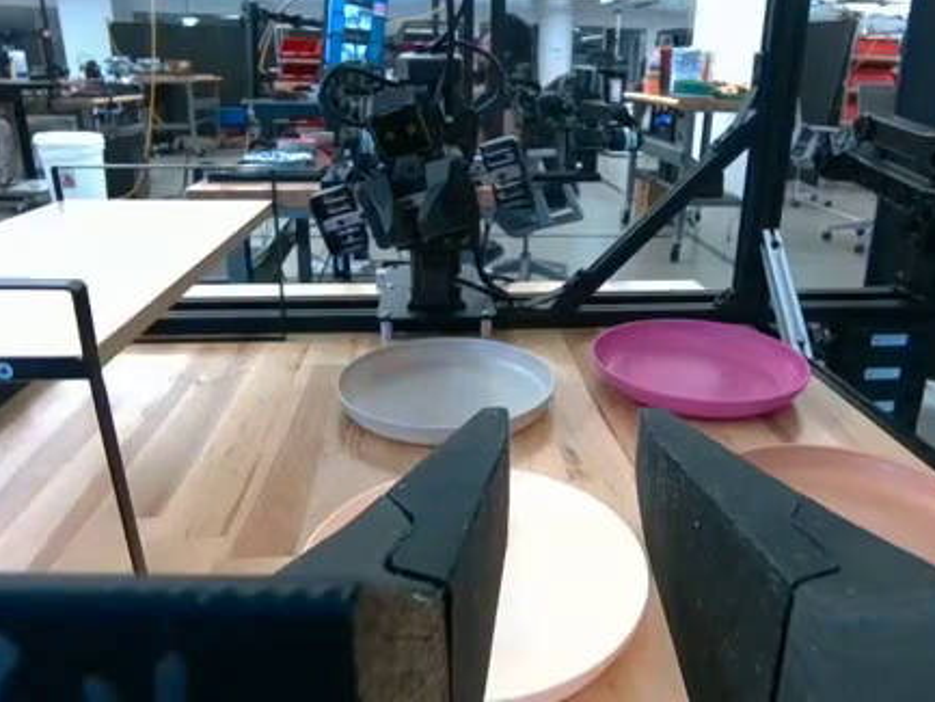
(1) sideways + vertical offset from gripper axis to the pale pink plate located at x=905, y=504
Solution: 24.8cm right / 21.9cm down
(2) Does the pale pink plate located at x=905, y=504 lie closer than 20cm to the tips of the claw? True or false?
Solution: false
